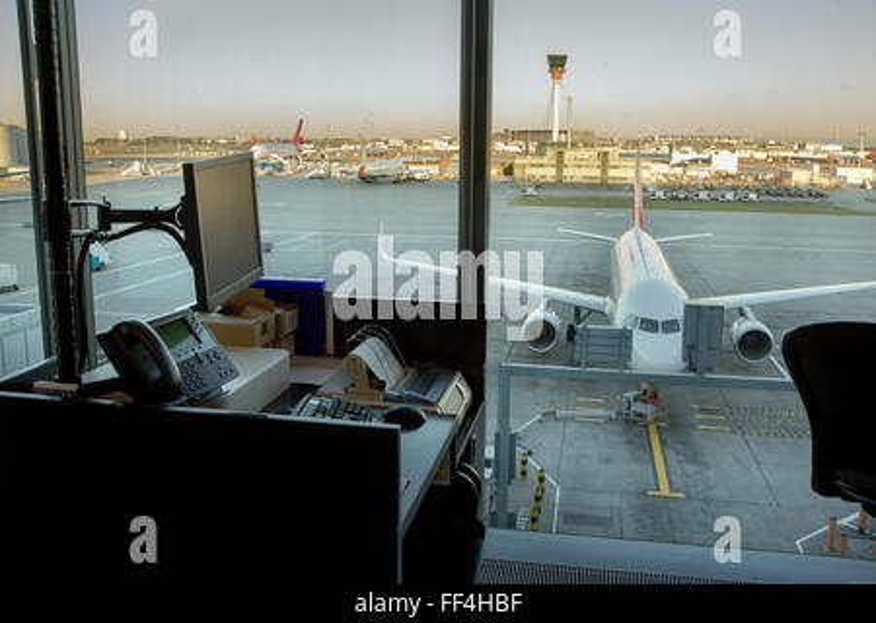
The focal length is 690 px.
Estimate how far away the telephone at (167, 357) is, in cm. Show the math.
Edge pixels: (107, 359), (232, 359)
Real size across the line of sight ≈ 22.0 cm
Apparent size = 232 - 107 = 125 px
Distance from the camera = focal length · real size / apparent size = 690 · 22.0 / 125 = 121.4 cm
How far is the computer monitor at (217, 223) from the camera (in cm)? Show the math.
Edge pixels: (202, 159), (214, 311)
Real size across the line of sight ≈ 32.9 cm
Apparent size = √((214 - 202)² + (311 - 159)²) = 152 px
Distance from the camera = focal length · real size / apparent size = 690 · 32.9 / 152 = 149.3 cm
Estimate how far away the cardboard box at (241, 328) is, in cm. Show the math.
Edge pixels: (199, 319), (274, 319)
Real size across the line of sight ≈ 20.2 cm
Apparent size = 274 - 199 = 75 px
Distance from the camera = focal length · real size / apparent size = 690 · 20.2 / 75 = 185.8 cm
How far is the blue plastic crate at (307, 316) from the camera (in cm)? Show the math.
Edge pixels: (298, 278), (298, 354)
Real size across the line of sight ≈ 23.6 cm
Apparent size = 354 - 278 = 76 px
Distance from the camera = focal length · real size / apparent size = 690 · 23.6 / 76 = 214.3 cm
